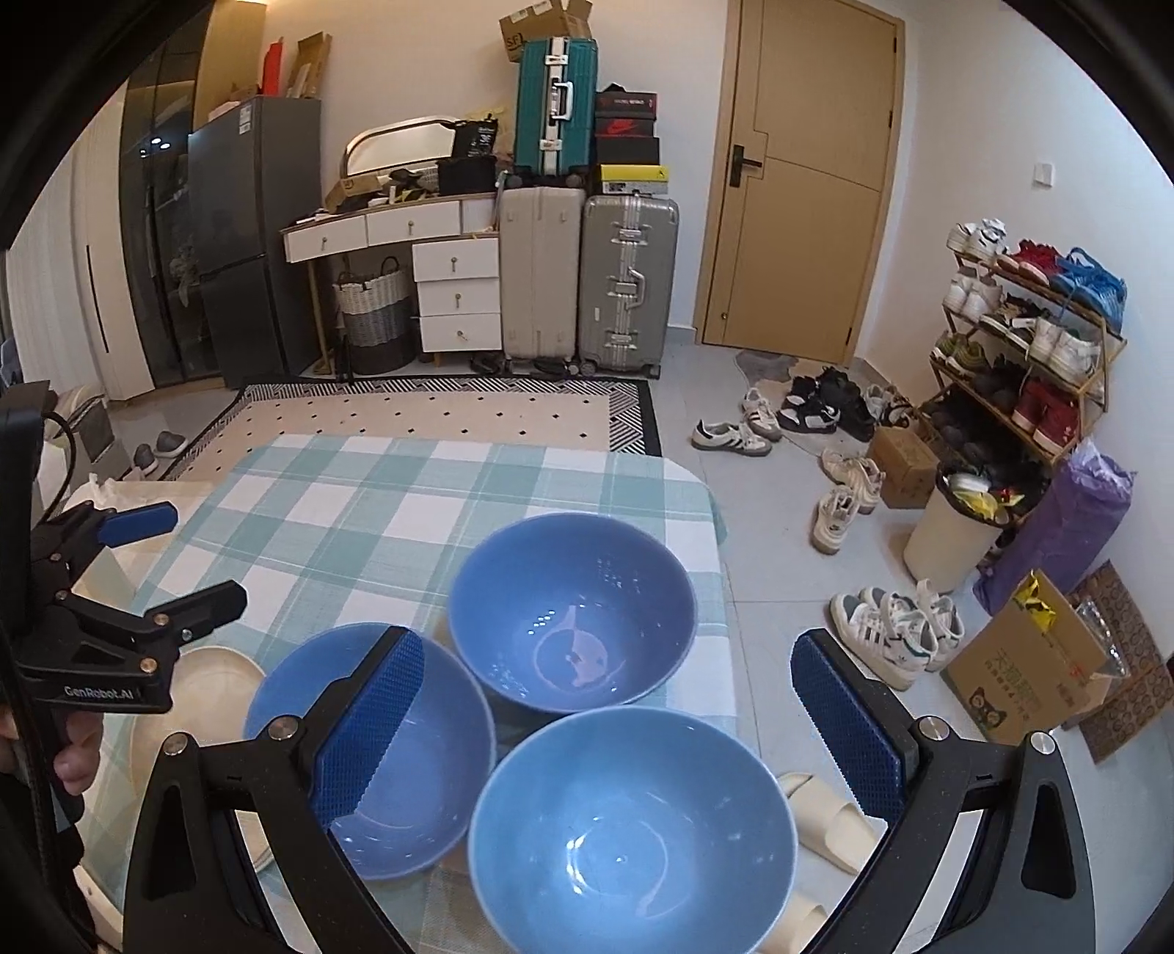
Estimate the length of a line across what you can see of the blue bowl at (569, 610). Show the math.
Physical size ≈ 16.3 cm
Edges: (451, 632), (692, 590)
Apparent size = √((692 − 451)² + (632 − 590)²) = 245 px
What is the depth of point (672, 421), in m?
1.512
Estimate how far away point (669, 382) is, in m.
1.758
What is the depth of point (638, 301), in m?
1.525
